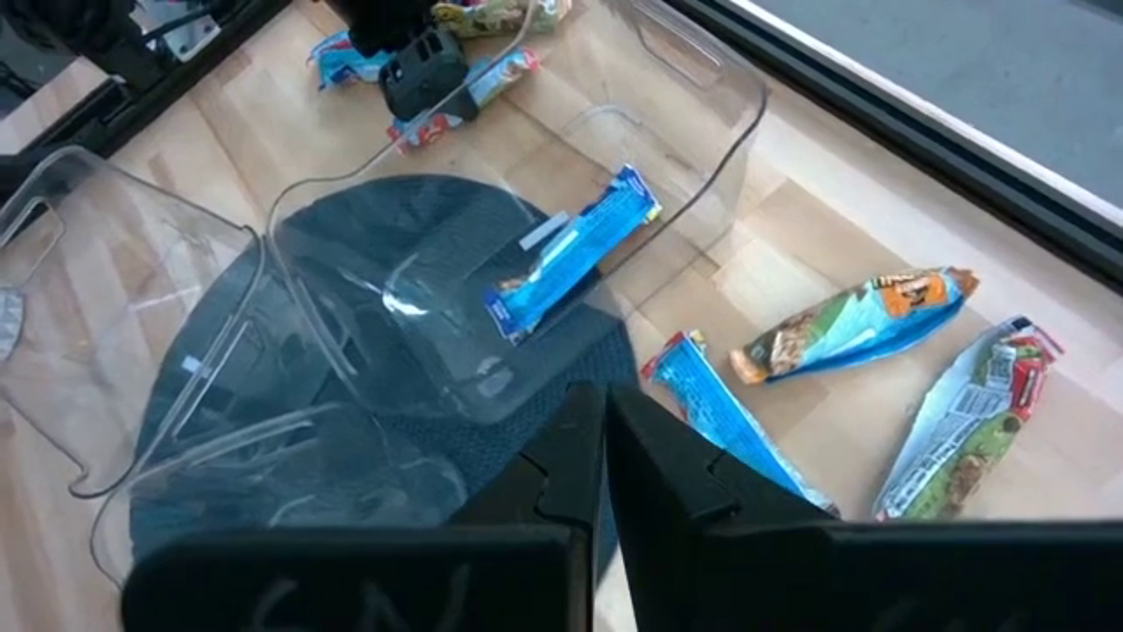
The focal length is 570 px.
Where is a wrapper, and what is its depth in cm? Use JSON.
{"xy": [879, 316], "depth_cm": 30.6}
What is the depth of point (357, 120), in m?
0.494
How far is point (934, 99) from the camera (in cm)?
124.0
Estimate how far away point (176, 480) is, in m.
0.304
